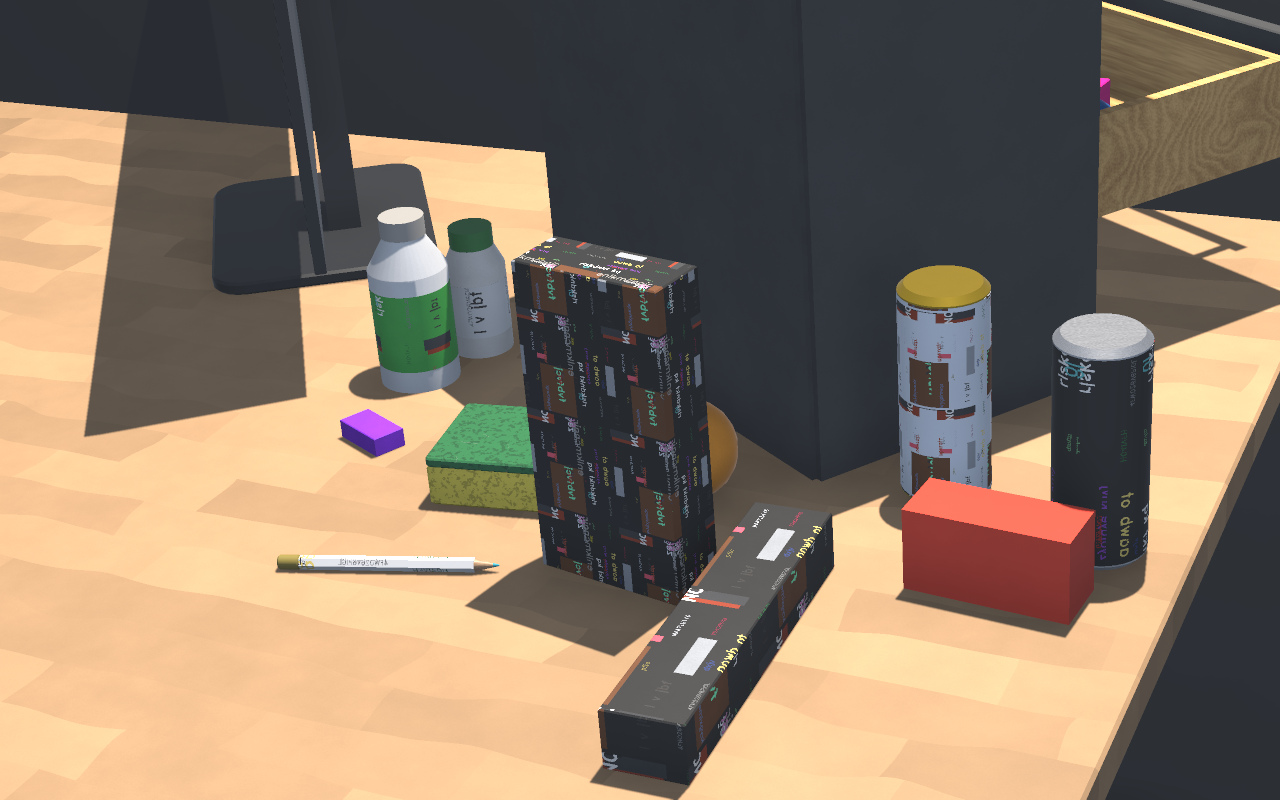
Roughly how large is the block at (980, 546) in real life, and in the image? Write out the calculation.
Physical size ≈ 10.3 cm
Endpoints: (902, 531), (1093, 569)
Size in pixels = √((1093 - 902)² + (569 - 531)²) = 195 px
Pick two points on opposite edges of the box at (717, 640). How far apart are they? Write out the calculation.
Physical size ≈ 5.6 cm
Endpoints: (673, 611), (764, 671)
Size in pixels = √((764 - 673)² + (671 - 611)²) = 109 px
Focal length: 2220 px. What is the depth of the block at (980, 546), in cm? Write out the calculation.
Distance = focal length · physical size / size in pixels = 2220 · 10.3 / 195 = 117.3 cm
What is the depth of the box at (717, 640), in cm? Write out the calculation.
Distance = focal length · physical size / size in pixels = 2220 · 5.6 / 109 = 114.1 cm
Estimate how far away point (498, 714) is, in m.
1.13
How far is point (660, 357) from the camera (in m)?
1.14
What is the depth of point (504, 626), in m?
1.21
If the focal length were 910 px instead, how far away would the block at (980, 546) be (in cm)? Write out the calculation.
Distance = focal length · physical size / size in pixels = 910 · 10.3 / 195 = 48.1 cm
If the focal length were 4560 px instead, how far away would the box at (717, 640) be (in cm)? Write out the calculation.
Distance = focal length · physical size / size in pixels = 4560 · 5.6 / 109 = 234.3 cm
